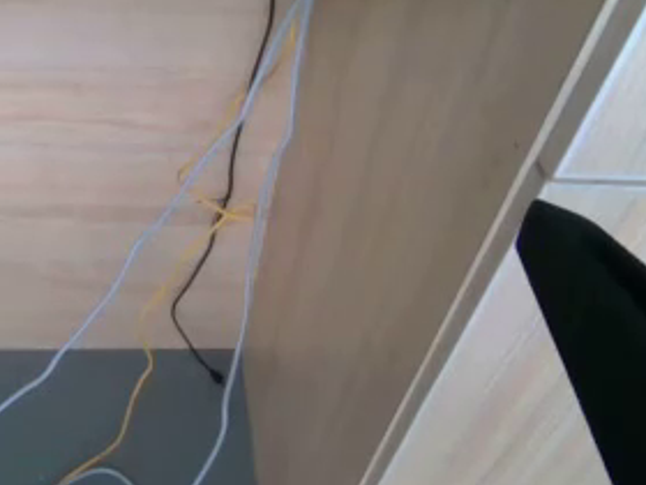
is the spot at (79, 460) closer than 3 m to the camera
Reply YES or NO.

YES

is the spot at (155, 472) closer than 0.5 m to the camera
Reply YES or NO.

NO

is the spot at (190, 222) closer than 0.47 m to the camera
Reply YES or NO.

NO

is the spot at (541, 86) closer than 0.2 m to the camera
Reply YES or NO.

NO

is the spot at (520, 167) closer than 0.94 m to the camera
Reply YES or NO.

YES

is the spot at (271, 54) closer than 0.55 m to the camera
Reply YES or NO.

NO

